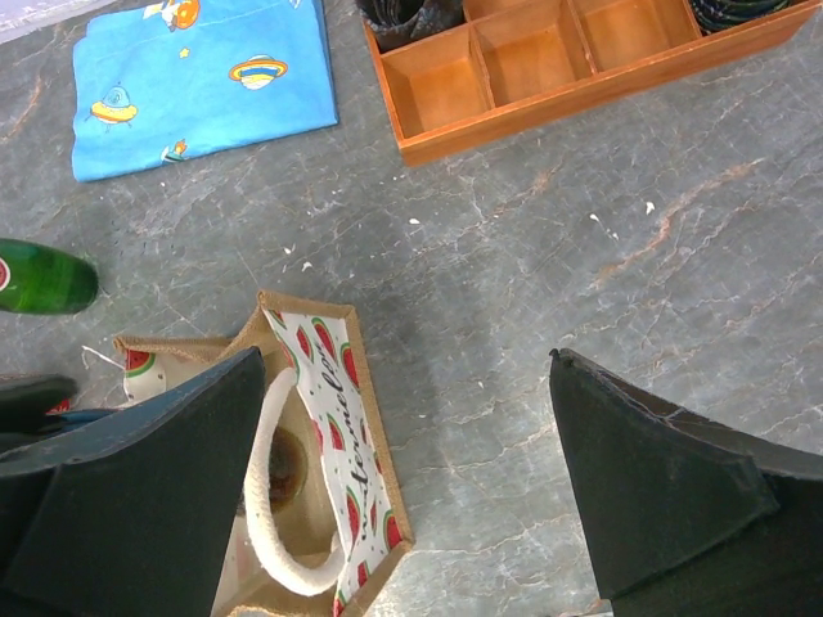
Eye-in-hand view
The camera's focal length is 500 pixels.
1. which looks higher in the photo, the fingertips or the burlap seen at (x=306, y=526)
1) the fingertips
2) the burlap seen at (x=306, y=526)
1
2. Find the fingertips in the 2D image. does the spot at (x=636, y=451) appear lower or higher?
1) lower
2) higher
1
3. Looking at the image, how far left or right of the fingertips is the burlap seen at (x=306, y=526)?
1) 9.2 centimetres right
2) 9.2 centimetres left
2
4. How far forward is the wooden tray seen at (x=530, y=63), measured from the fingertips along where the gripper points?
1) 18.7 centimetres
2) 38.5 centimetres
2
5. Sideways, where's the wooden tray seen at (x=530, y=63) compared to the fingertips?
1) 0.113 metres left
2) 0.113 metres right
2
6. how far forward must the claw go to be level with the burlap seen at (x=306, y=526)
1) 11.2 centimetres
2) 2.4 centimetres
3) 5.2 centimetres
3
